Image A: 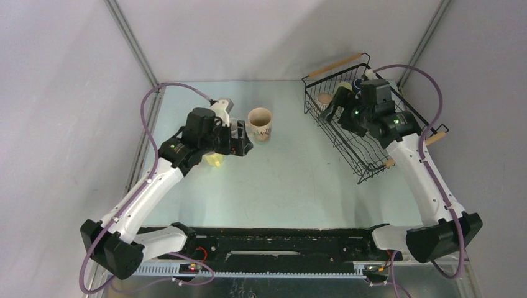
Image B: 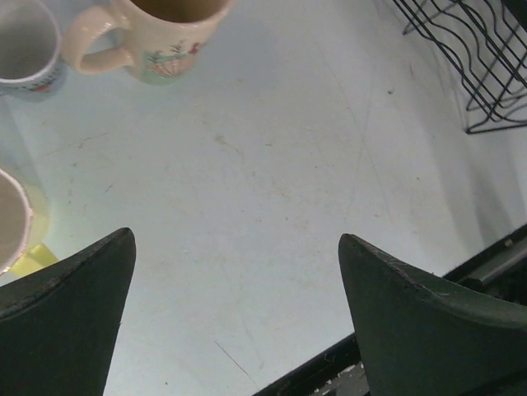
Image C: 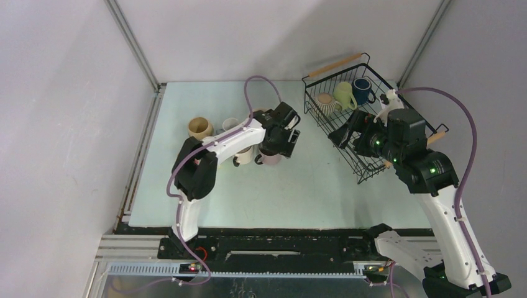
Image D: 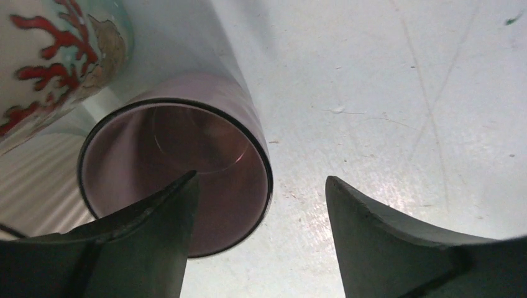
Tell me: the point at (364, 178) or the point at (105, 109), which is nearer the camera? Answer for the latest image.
the point at (105, 109)
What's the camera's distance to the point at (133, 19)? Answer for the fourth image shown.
168 mm
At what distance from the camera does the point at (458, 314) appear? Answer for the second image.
72 mm
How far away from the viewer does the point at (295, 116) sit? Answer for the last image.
204 mm
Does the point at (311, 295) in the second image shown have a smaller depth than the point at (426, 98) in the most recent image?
no
